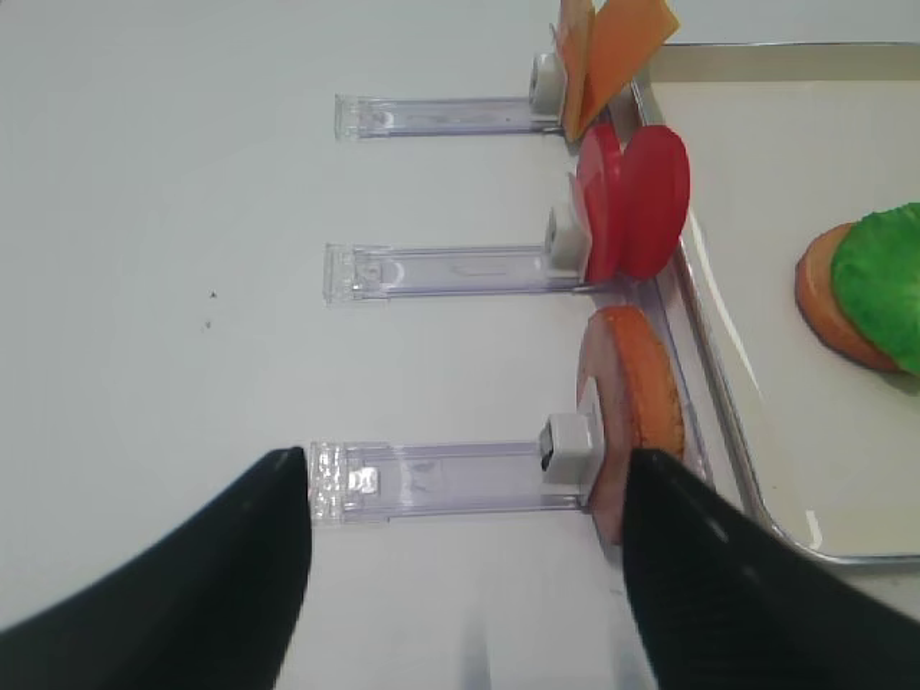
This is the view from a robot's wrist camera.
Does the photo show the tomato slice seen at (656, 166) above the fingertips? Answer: Yes.
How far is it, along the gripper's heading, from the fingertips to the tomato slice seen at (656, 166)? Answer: Approx. 25 cm.
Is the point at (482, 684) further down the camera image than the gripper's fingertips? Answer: Yes.
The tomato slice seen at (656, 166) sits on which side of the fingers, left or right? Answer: Right, judging by the image.
